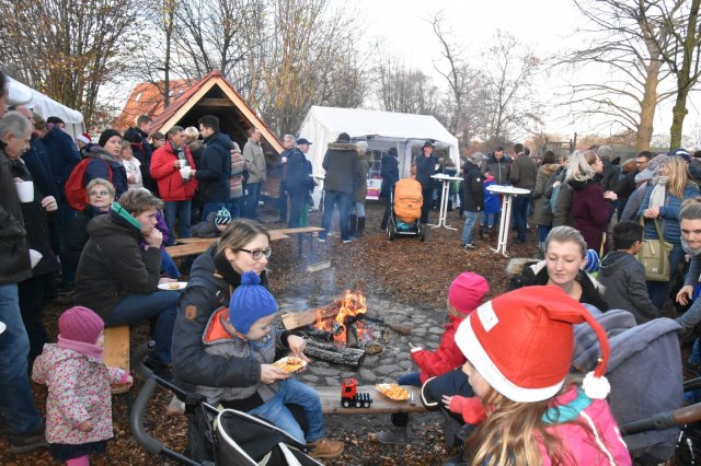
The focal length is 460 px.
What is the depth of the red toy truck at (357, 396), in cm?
346.7
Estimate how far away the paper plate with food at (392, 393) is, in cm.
361.5
